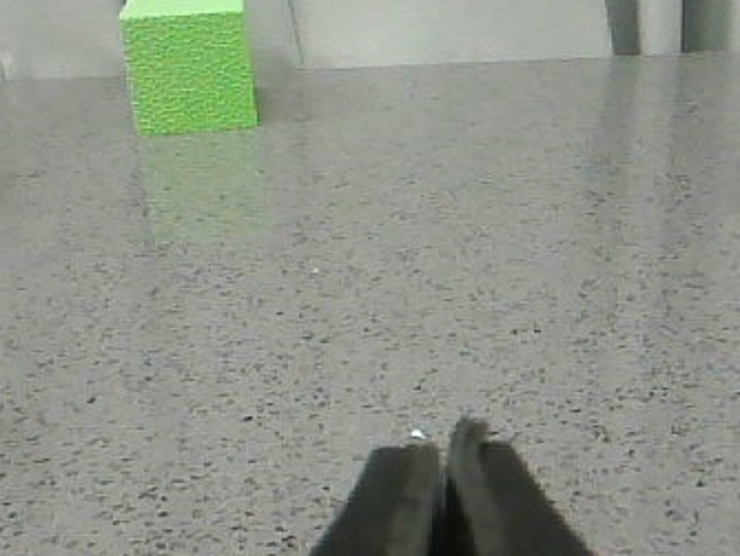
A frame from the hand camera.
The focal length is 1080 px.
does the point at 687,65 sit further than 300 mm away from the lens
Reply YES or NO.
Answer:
YES
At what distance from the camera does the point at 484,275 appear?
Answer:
The point at 484,275 is at a depth of 381 mm.
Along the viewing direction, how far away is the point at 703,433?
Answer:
The camera depth at the point at 703,433 is 281 mm.
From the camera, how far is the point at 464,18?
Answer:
From the look of it, the point at 464,18 is 675 mm from the camera.
